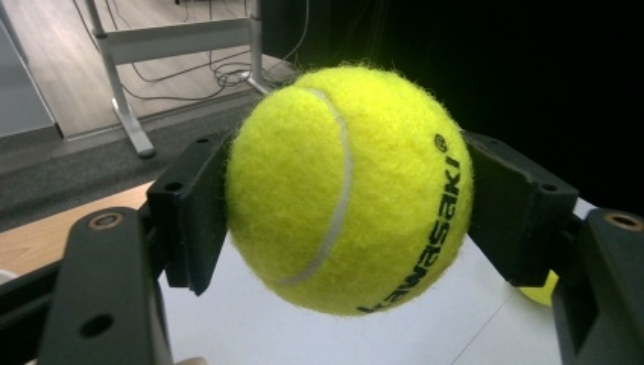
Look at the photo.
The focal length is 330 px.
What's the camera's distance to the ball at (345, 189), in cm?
5.8cm.
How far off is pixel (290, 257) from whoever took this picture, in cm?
6.5cm.
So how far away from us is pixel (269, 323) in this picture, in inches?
12.1in.
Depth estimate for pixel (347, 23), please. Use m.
1.610m.
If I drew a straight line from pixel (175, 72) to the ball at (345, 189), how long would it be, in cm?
231.5cm.
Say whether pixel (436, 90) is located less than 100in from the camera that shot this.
Yes.
